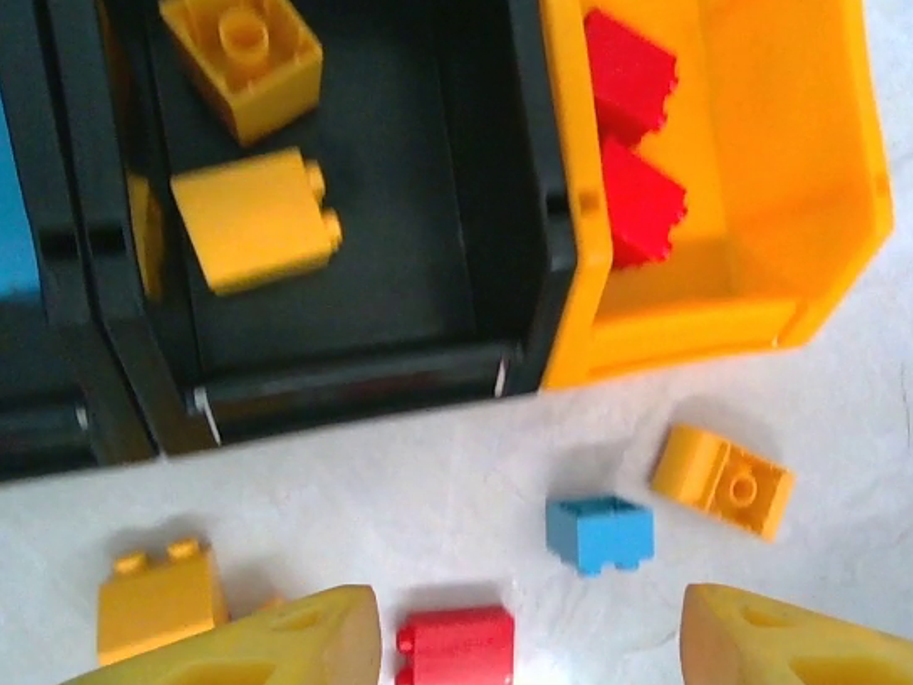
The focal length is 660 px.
The photo shows the orange brick at column 722, row 479, relative to the loose red brick at column 455, row 655, on the right.
Given the location of the yellow-orange bin at column 786, row 153, the move that brings the orange brick at column 722, row 479 there in camera terms is 0.02 m right, 0.13 m up and 0.01 m back.
In the image, the sideways direction toward the blue brick at column 599, row 534 for the gripper is right.
Gripper direction (vertical, image) to get closer to the loose red brick at column 455, row 655: down.
